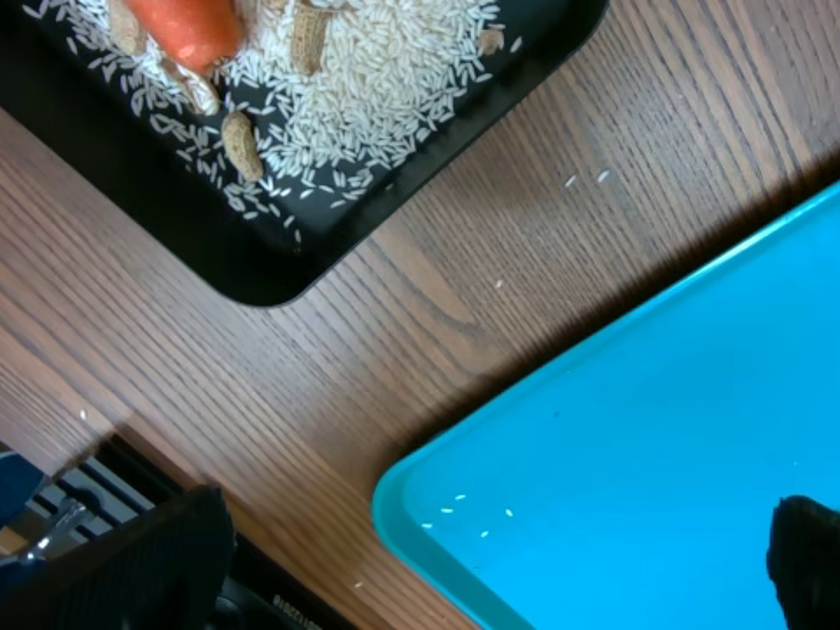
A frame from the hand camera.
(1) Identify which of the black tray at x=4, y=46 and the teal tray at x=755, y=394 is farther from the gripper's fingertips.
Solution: The black tray.
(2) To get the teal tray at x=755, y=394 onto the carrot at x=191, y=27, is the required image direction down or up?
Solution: Up.
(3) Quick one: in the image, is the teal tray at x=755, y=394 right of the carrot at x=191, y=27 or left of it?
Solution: Right.
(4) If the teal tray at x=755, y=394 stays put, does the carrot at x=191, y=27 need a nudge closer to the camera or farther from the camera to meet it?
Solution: Farther.
